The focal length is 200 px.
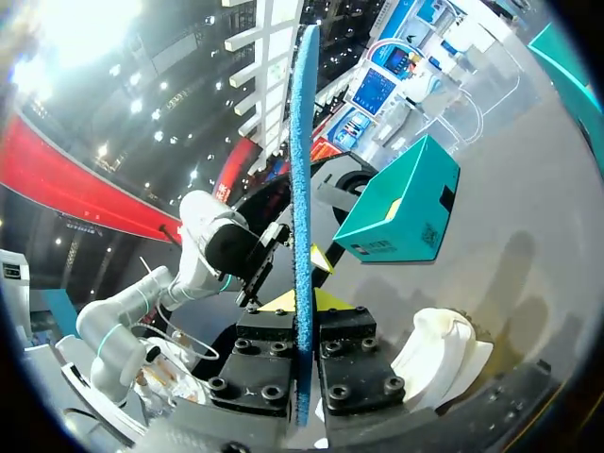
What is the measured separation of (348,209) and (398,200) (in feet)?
0.770

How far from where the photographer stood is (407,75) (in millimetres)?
4365

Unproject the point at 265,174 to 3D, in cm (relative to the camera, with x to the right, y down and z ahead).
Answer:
(-145.0, -152.7, 690.1)

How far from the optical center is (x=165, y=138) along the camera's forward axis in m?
4.362

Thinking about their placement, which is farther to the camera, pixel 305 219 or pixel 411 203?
pixel 411 203

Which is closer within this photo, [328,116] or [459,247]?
[459,247]

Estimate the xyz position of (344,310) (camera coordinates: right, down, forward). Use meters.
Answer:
(0.018, 0.043, 0.084)

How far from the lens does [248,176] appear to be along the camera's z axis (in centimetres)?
667.3

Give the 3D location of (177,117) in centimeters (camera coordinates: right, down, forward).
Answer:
(-364.7, -282.7, 430.9)

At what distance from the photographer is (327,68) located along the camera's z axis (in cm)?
655.1

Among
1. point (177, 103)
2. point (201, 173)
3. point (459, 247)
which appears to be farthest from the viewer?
point (201, 173)

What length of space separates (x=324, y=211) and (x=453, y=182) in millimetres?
2398

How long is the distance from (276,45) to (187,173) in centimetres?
518.0

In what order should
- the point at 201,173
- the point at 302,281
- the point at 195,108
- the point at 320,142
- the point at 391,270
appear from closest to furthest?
the point at 302,281
the point at 391,270
the point at 195,108
the point at 201,173
the point at 320,142

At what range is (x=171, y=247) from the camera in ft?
18.365

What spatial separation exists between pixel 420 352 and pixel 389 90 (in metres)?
6.895

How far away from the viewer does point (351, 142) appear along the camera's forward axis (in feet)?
22.467

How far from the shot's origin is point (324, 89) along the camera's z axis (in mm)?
6986

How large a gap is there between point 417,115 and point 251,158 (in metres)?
5.555

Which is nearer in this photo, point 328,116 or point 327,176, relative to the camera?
point 327,176

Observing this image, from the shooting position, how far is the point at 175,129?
4.465m

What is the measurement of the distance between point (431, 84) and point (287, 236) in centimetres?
643.7

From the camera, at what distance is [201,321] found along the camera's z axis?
2.191m
